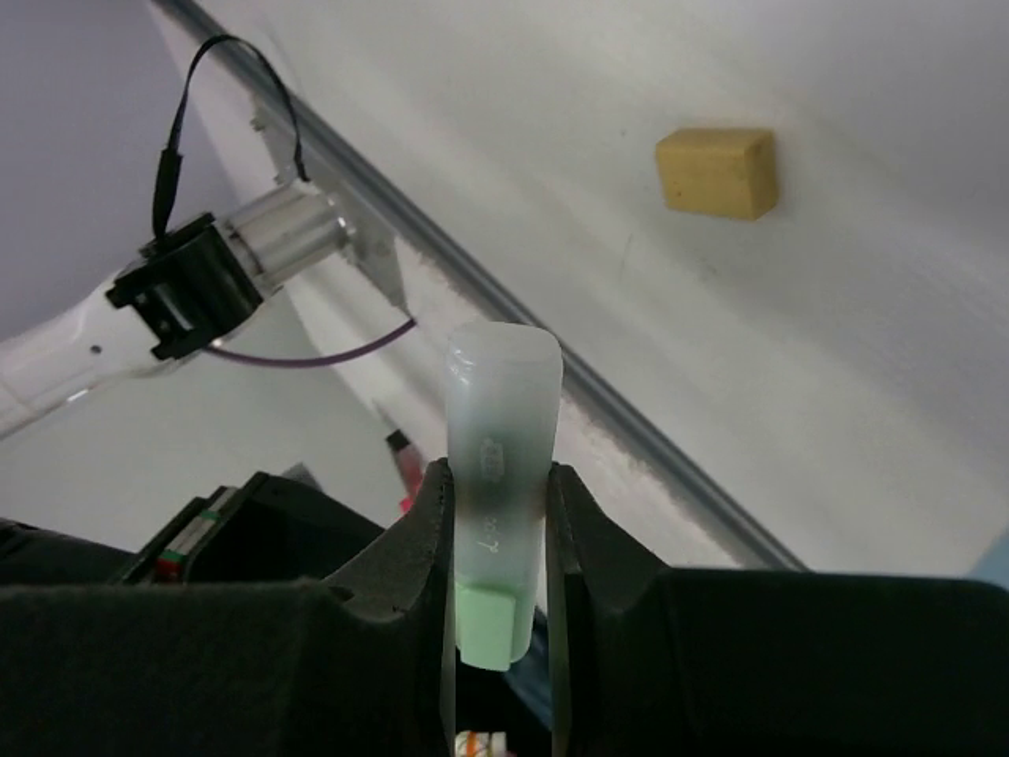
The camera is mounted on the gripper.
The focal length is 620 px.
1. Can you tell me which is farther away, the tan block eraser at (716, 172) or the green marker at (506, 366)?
tan block eraser
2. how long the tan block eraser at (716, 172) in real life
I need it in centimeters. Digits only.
3.3
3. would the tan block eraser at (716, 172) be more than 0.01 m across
Yes
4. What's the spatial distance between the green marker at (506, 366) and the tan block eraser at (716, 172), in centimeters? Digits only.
9.6
